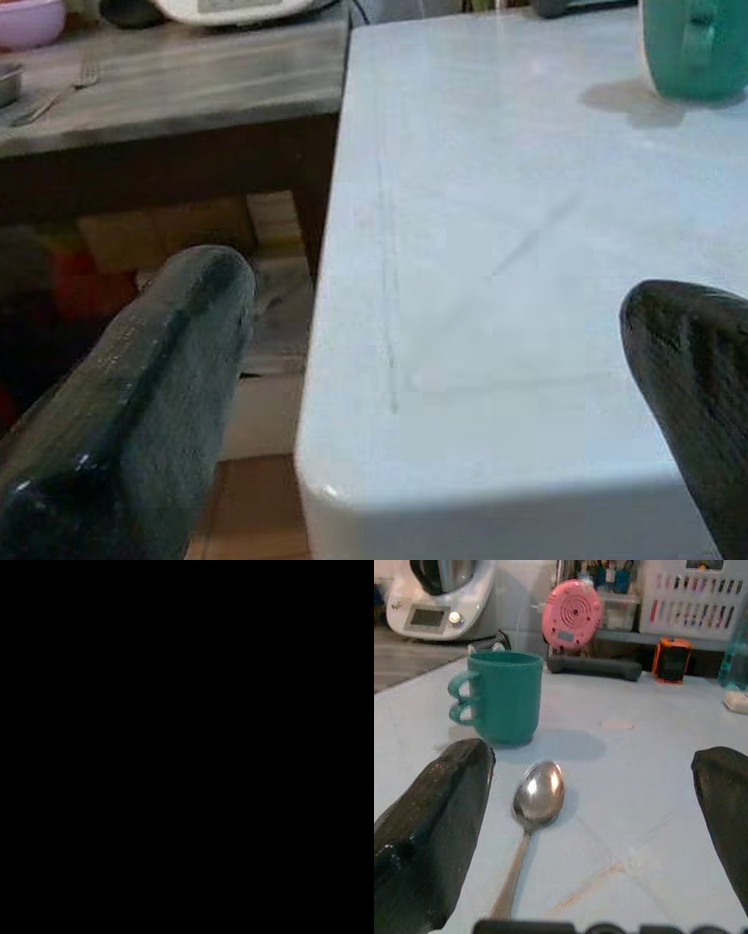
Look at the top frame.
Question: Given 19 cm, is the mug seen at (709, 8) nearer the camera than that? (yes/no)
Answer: No

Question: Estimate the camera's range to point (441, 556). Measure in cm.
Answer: I'd say 15.4 cm.

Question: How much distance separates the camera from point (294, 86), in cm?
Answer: 51.8 cm from the camera.

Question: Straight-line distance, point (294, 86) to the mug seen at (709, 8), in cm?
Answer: Looks like 33.3 cm.

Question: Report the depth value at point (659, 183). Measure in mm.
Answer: I'd say 271 mm.

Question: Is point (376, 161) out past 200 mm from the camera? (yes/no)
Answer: Yes

